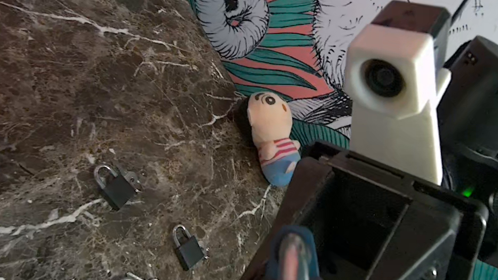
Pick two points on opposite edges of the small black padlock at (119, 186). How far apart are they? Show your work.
True size ≈ 5.0 cm
Endpoints: (103, 164), (130, 200)
Size in pixels = √((130 - 103)² + (200 - 164)²) = 45 px
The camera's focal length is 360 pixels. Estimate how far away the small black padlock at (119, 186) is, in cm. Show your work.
Depth = focal length · true size / size in pixels = 360 · 5.0 / 45 = 40.0 cm
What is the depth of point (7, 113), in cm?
36.2
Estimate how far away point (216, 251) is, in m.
0.492
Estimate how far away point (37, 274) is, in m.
0.311
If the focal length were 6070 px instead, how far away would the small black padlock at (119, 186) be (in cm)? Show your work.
Depth = focal length · true size / size in pixels = 6070 · 5.0 / 45 = 674.4 cm
